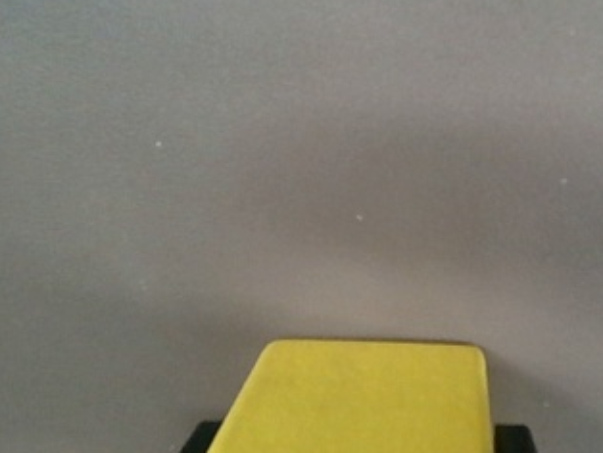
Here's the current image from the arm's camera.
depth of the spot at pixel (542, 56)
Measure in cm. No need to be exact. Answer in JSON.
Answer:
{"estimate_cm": 14}
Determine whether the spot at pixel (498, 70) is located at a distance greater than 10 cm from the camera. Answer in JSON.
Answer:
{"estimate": true}
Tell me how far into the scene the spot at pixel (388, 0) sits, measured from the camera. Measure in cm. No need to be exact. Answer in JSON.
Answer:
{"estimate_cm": 15}
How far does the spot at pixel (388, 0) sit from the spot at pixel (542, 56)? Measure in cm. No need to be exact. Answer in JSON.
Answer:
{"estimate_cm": 3}
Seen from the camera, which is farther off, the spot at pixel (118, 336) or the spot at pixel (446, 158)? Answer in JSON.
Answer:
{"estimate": "spot at pixel (118, 336)"}
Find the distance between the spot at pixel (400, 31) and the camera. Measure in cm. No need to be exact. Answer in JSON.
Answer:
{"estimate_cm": 15}
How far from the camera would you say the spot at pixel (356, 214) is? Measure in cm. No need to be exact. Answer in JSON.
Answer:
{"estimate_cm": 16}
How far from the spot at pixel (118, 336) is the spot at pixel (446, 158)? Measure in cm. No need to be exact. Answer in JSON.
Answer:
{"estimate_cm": 9}
